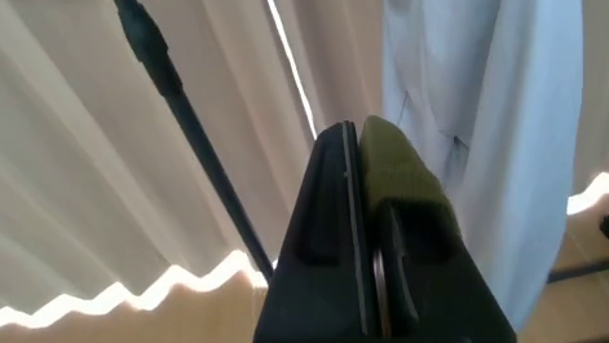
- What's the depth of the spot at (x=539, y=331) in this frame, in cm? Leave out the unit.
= 81.5
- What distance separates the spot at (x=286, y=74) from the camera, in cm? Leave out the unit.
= 66.0
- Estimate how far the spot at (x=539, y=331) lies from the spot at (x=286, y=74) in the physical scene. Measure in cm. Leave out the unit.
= 70.3
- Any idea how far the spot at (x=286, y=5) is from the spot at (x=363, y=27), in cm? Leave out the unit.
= 12.7
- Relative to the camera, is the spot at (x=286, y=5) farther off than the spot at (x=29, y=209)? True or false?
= false
